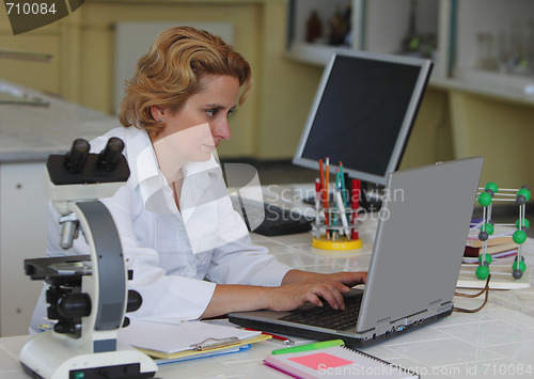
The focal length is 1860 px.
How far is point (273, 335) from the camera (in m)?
3.524
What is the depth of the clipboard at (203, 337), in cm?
348.0
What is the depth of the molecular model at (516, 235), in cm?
383.6
